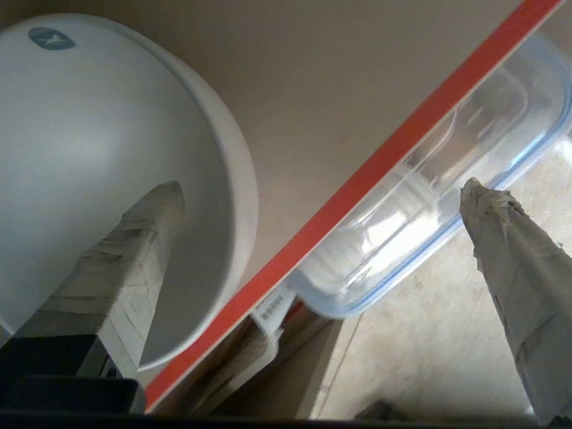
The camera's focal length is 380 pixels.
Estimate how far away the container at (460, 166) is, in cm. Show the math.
True span ≈ 30.5 cm
Endpoints: (310, 307), (571, 63)
Span in the image = sqrt((571 - 310)^2 + (307 - 63)^2) = 357 px
Distance = focal length * true span / span in the image = 380 * 30.5 / 357 = 32.5 cm
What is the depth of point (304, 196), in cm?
17.0
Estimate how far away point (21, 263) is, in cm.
15.1
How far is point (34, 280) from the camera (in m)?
0.15
